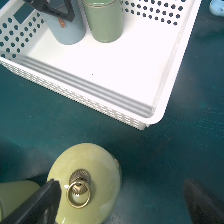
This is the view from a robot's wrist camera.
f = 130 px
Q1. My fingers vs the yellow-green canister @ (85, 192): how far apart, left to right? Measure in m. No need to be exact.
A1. Approximately 0.04 m left.

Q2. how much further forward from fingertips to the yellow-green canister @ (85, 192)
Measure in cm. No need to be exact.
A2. About 3 cm along the axis.

